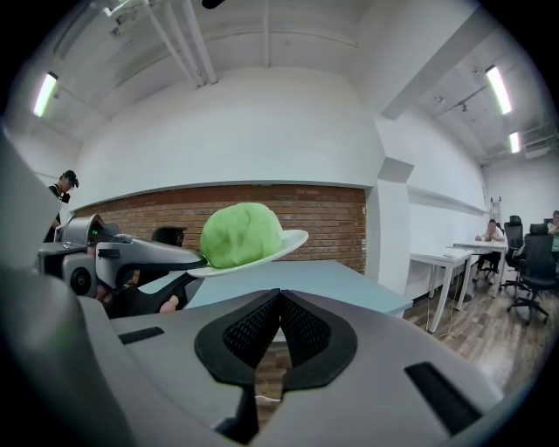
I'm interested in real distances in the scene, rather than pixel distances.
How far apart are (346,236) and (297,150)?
856 mm

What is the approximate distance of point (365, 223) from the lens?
1.13 meters

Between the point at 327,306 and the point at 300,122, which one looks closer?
the point at 327,306

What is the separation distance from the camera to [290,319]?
0.09 m

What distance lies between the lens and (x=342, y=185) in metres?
1.06

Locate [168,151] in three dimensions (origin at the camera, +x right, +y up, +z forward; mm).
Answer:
(-1083, 698, 946)

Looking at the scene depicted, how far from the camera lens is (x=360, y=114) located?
3.377 feet

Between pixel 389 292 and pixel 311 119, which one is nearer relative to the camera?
pixel 389 292

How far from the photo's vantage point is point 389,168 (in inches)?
35.11

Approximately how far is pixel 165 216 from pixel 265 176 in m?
1.07

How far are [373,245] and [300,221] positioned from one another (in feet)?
2.28

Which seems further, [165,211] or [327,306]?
[165,211]

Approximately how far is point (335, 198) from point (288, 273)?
779 millimetres

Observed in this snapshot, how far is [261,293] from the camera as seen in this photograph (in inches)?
3.82

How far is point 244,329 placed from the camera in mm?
64

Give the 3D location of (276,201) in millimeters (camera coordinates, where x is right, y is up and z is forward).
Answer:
(-35, 192, 1107)

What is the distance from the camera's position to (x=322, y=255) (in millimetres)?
1104
